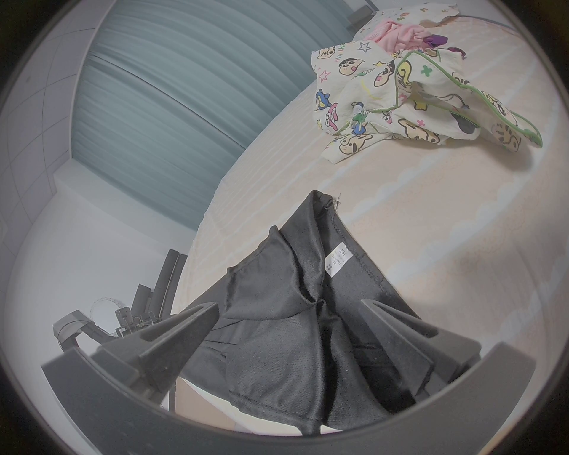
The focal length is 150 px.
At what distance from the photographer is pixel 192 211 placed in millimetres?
2071

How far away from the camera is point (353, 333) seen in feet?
0.318

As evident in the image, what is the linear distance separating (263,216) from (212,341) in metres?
0.265

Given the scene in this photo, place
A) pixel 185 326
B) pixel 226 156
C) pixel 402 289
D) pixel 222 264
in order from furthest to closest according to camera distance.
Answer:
pixel 226 156, pixel 222 264, pixel 402 289, pixel 185 326

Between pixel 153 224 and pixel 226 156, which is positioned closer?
pixel 226 156

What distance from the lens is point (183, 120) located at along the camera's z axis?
115.2cm

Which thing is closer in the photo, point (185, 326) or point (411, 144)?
point (185, 326)

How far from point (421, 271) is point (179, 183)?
7.373ft

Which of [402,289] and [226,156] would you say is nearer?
[402,289]

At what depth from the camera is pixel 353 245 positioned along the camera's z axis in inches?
5.56

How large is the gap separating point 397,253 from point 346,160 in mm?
156

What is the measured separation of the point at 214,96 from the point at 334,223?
5.305ft

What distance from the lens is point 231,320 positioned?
0.211 metres

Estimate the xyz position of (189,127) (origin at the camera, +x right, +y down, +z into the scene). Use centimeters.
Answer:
(-95.8, -100.6, 122.6)

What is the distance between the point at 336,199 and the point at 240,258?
8.65 inches

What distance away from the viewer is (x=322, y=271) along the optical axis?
0.141 meters

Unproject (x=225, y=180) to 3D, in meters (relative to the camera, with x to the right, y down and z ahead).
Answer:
(-0.473, -0.373, 1.143)

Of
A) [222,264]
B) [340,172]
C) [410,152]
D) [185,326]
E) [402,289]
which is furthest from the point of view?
[222,264]

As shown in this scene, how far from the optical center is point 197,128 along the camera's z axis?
124.7 cm

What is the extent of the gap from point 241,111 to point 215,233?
4.131 feet

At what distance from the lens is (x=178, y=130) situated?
48.05 inches

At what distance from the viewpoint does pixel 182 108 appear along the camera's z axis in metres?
1.069

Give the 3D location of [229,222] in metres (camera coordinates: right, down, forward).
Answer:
(-0.177, -0.015, 0.476)
